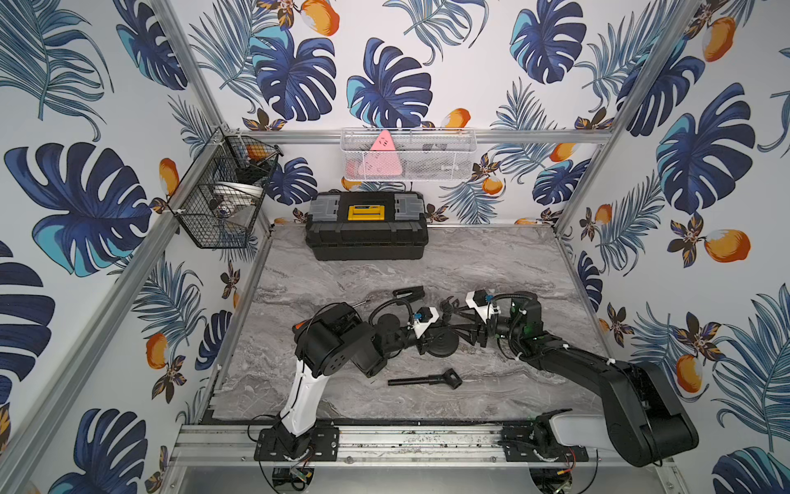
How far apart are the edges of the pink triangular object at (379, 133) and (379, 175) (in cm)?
12.2
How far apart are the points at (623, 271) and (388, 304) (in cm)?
73.2
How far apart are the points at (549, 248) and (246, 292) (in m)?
1.137
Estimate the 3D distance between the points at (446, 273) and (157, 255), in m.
0.818
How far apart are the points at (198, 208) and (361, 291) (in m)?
0.524
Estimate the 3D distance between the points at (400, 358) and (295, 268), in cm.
50.7
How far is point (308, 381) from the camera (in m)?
0.564
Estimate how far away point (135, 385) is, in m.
0.693
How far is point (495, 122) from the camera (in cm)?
93.0
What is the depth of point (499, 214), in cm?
124.2
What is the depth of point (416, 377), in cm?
87.3
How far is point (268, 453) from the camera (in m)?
0.744
